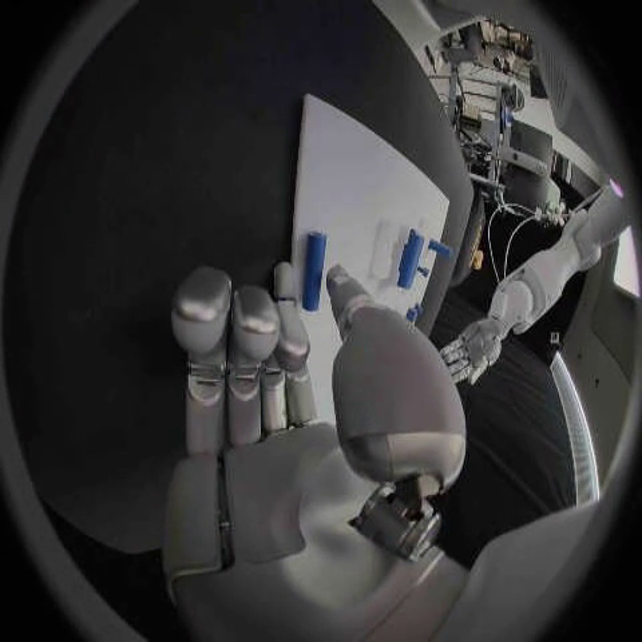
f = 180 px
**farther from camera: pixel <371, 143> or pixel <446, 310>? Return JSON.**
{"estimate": "pixel <446, 310>"}

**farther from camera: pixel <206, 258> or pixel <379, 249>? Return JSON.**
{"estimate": "pixel <379, 249>"}

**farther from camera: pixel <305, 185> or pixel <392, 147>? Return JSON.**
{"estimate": "pixel <392, 147>"}

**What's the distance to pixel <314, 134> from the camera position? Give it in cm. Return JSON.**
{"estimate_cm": 9.9}

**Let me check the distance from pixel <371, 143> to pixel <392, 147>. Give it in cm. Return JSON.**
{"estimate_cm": 3.9}

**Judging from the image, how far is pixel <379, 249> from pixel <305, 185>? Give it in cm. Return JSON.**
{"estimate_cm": 11.7}

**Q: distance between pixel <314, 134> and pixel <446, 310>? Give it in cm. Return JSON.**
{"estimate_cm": 231.0}

